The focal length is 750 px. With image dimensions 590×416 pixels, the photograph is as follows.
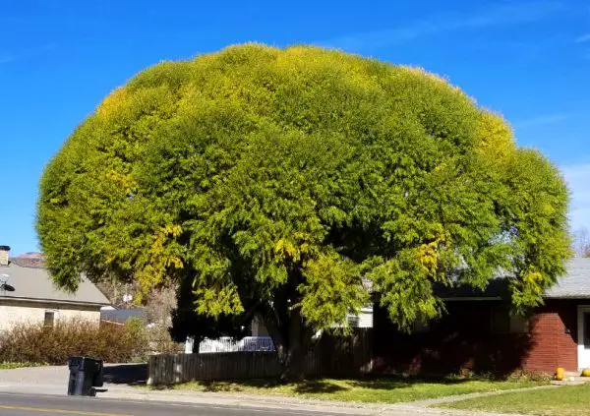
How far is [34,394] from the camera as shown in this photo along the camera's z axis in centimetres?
2200

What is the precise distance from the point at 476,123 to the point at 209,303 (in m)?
9.27

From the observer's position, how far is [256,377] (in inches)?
1113

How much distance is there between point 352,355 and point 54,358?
48.8 ft

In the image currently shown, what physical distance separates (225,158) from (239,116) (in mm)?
1367

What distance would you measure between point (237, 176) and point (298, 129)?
2.33 m

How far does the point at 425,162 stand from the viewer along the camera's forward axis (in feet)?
66.9

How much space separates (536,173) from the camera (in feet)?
72.2

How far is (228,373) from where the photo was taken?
91.1 feet

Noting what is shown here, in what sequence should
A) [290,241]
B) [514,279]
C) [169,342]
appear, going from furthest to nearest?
[169,342] > [514,279] > [290,241]

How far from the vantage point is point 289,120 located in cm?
2084

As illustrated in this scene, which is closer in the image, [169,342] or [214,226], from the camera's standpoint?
[214,226]

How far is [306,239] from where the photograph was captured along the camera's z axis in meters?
19.5

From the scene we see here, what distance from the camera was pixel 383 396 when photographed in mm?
20719

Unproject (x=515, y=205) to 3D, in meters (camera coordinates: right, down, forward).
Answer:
(6.35, -0.08, 21.61)

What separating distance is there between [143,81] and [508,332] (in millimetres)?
15698

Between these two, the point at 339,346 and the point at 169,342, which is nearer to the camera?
the point at 339,346

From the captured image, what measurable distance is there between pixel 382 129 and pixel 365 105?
89 cm

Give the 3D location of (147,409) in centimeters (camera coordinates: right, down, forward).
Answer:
(-342, 466, 1739)

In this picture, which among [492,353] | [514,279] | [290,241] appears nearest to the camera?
[290,241]

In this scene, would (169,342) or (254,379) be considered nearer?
(254,379)

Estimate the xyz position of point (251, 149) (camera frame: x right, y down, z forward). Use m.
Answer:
(-1.16, -1.54, 19.91)

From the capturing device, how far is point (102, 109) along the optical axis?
2330 cm
